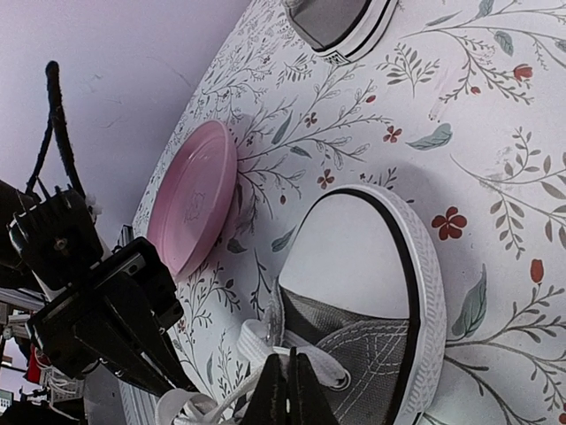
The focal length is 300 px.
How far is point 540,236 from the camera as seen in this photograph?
93 millimetres

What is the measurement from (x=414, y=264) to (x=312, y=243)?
0.045m

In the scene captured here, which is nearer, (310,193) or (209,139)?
(310,193)

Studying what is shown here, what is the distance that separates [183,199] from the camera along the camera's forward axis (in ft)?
1.214

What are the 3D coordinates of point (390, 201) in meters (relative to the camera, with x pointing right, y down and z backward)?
(0.043, -0.004, -0.117)

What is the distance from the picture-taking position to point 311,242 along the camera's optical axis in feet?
0.431

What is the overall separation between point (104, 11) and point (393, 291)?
69.7 cm

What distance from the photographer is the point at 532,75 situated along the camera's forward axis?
108mm

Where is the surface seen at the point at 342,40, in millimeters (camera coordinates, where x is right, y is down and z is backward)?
(43, -127, -197)

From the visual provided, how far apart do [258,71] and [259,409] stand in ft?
1.207

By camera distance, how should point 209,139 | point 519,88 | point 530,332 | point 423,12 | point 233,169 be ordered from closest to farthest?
point 530,332
point 519,88
point 423,12
point 233,169
point 209,139

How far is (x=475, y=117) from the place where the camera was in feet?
0.428

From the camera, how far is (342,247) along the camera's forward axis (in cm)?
11.8

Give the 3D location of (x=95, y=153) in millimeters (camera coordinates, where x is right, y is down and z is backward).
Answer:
(-418, -127, -573)

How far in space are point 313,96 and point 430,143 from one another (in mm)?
127

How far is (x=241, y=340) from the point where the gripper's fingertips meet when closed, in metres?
0.043

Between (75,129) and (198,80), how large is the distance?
11.71 inches

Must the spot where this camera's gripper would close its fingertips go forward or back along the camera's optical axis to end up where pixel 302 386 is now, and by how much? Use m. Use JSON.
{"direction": "back", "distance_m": 0.022}

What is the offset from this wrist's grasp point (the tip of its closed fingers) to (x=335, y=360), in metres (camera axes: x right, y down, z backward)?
(0.017, 0.002, -0.005)

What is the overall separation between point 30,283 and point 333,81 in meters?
0.317

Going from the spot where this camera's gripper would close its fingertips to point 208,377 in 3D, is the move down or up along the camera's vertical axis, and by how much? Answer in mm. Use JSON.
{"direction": "down", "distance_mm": 90}

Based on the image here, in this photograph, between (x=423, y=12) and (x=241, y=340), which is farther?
(x=423, y=12)

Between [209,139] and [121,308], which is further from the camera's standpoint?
[209,139]

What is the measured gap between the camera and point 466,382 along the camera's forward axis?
0.096 meters

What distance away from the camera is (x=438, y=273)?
10.8 centimetres

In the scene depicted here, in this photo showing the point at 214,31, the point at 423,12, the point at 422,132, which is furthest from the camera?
the point at 214,31

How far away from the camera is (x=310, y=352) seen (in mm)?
102
